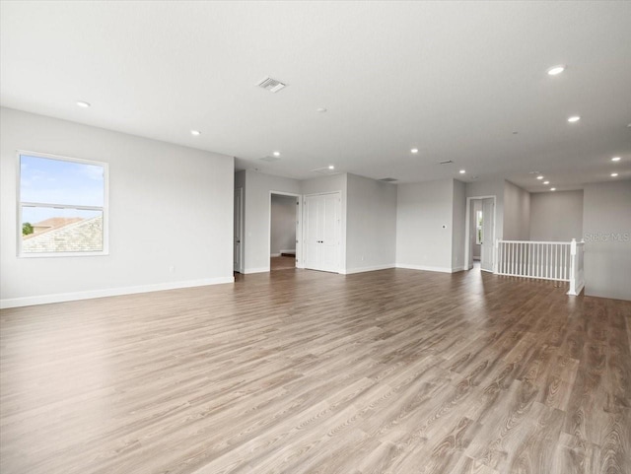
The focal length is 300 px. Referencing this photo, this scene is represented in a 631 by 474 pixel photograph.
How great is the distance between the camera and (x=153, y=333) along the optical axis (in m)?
3.51

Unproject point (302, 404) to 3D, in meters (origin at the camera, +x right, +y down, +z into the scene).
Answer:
(-0.09, 1.17, 2.09)

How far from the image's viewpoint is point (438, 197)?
379 inches

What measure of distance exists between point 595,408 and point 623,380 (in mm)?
728

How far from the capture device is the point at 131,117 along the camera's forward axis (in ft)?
15.4

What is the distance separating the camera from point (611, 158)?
6652 millimetres

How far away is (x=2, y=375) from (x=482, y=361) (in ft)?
13.6

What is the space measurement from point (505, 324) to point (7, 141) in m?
7.50

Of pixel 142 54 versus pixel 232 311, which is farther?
pixel 232 311

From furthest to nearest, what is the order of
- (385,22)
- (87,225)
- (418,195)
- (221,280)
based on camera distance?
(418,195), (221,280), (87,225), (385,22)

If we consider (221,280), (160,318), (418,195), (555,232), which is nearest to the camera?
(160,318)

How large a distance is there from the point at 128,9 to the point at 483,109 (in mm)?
4189

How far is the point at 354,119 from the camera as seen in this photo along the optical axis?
182 inches

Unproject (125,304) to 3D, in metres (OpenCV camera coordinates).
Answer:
(-3.02, 1.08, 4.79)

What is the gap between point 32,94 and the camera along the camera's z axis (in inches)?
154

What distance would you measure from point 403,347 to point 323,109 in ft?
10.7

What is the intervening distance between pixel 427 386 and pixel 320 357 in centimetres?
98

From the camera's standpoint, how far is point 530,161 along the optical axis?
702 centimetres

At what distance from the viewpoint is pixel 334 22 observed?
249cm

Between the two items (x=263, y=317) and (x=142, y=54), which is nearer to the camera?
(x=142, y=54)

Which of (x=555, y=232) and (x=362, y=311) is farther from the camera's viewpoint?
(x=555, y=232)

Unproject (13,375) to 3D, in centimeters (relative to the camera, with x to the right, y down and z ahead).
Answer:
(-246, 113, 245)

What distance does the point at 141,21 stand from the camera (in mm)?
2516
